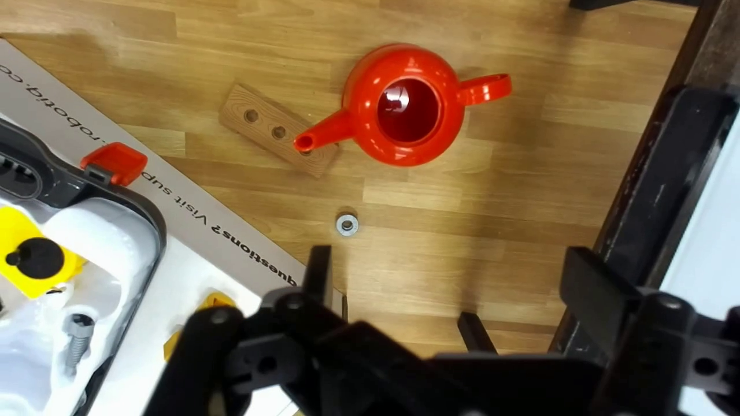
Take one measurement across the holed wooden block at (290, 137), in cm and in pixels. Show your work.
Physical span: about 11.6 cm
Opposite edges: (226, 99), (332, 162)
Span in pixels = sqrt((332 - 226)^2 + (162 - 99)^2) = 123 px
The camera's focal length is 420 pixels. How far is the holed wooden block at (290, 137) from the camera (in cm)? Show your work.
Depth = focal length * physical span / span in pixels = 420 * 11.6 / 123 = 39.6 cm
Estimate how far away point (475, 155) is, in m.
0.440
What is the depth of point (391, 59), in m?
0.334
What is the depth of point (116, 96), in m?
0.406
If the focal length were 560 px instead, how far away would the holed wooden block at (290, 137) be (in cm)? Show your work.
Depth = focal length * physical span / span in pixels = 560 * 11.6 / 123 = 52.8 cm
